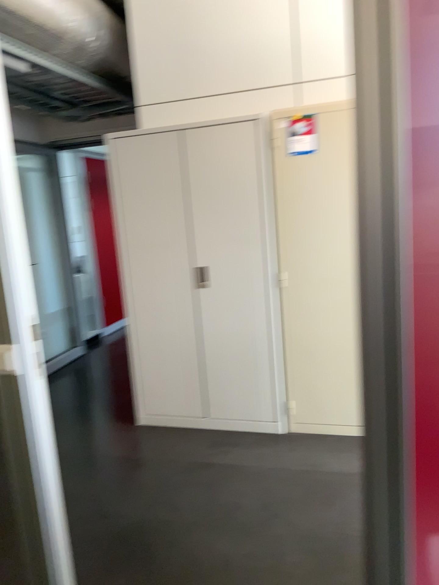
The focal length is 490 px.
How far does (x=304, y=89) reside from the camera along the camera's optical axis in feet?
10.2

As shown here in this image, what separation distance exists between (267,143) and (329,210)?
0.51m

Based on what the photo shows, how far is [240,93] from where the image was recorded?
3.22 metres

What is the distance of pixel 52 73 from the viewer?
3.13m

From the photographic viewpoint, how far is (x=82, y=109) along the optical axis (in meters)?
4.20

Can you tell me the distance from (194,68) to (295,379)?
7.04 ft

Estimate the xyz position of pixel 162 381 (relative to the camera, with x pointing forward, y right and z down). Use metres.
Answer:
(3.18, -0.38, 0.59)

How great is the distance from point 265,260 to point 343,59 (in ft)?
4.39

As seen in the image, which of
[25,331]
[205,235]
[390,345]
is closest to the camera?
[390,345]

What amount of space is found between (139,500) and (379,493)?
1.55m

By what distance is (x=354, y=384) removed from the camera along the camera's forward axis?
2863 millimetres

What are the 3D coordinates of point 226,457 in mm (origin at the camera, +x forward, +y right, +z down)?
(2744, 34, 937)

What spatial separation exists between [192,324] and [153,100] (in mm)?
1610

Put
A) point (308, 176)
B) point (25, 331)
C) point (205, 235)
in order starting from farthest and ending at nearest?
point (205, 235), point (308, 176), point (25, 331)

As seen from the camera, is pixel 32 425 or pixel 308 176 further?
pixel 308 176

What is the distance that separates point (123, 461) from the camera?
2775 millimetres

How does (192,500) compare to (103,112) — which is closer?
(192,500)

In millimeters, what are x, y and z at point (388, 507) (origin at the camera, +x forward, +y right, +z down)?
(1160, 401, 516)

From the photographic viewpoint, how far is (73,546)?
2094 mm

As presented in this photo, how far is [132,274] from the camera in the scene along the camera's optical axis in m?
3.09

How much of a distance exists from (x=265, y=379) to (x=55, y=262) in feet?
9.50

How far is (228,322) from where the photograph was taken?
2.98m

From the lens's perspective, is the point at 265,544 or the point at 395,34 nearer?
the point at 395,34
